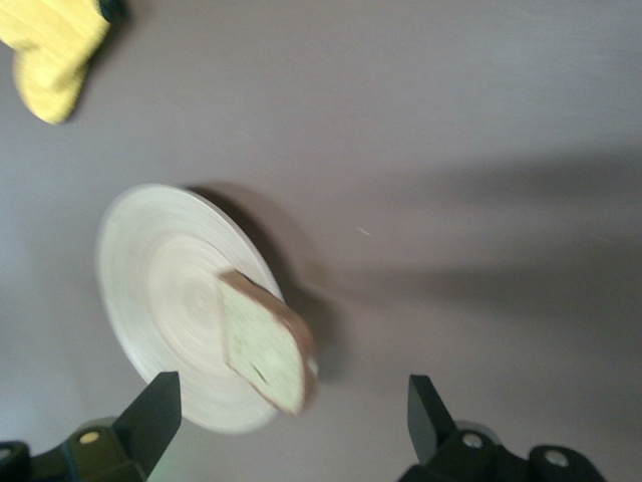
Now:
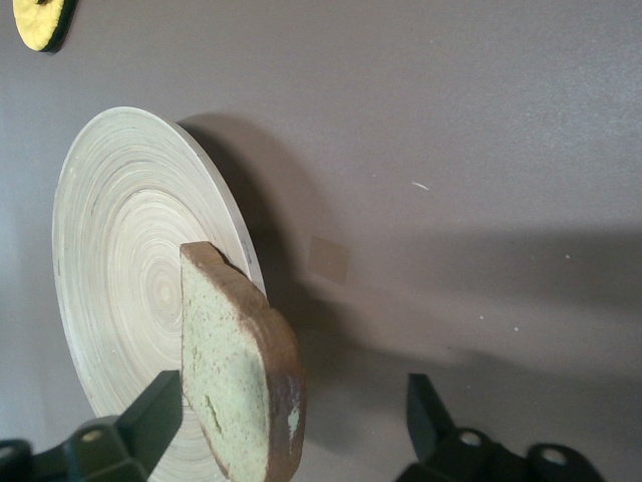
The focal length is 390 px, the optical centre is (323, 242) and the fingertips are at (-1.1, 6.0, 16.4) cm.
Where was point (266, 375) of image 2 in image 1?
[298, 349]
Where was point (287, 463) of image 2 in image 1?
[314, 392]
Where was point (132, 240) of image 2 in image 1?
[169, 269]
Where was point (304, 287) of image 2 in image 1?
[301, 291]
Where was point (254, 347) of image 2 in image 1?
[288, 334]
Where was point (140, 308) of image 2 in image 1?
[179, 315]
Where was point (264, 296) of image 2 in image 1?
[283, 303]
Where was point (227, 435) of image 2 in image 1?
[274, 385]
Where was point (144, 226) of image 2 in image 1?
[178, 259]
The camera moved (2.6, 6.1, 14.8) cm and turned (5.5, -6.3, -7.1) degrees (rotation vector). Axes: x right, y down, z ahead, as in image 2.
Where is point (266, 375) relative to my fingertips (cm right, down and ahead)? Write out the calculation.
In image 1: (298, 349)
Lens distortion: small
Corrected for the turn = (298, 349) rotated by (-5.5, 6.3, 7.1) degrees = (325, 389)
Parallax in x = 325 - 266 = 59 px
Pixels from centre = 325 - 323 = 2 px
Depth = (focal length * move right - pixels from centre * move ahead) / parallax = (390 * 2.6 - 2 * 14.8) / 59 = (1014 - 29.6) / 59 = 984.4 / 59 = 16.7 cm
Right of the camera = (x - centre x) * depth / focal length = (266 - 323) * 16.7 / 390 = -2.4 cm
Down from the camera = (y - centre y) * depth / focal length = (375 - 242) * 16.7 / 390 = 5.7 cm
From the fingertips = (right, down, depth) - fingertips = (-2.4, 5.7, 16.7) - (-1.1, 6.0, 16.4) = (-1.3, -0.3, 0.3) cm
Is that point where the fingertips would close? yes
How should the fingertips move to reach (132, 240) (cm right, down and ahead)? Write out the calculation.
In image 1: (169, 269)
Lens distortion: small
Corrected for the turn = (169, 269) rotated by (-5.5, 6.3, 7.1) degrees = (211, 289)
Parallax in x = 211 - 132 = 79 px
Pixels from centre = 211 - 323 = -112 px
Depth = (focal length * move right - pixels from centre * move ahead) / parallax = (390 * 2.6 - (-112) * 14.8) / 79 = (1014 - (-1657.6)) / 79 = 2671.6 / 79 = 33.8 cm
Right of the camera = (x - centre x) * depth / focal length = (132 - 323) * 33.8 / 390 = -16.6 cm
Down from the camera = (y - centre y) * depth / focal length = (240 - 242) * 33.8 / 390 = -0.2 cm
From the fingertips = (right, down, depth) - fingertips = (-16.6, -0.2, 33.8) - (-1.1, 6.0, 16.4) = (-15.5, -6.2, 17.4) cm
Is that point where the fingertips would close? no
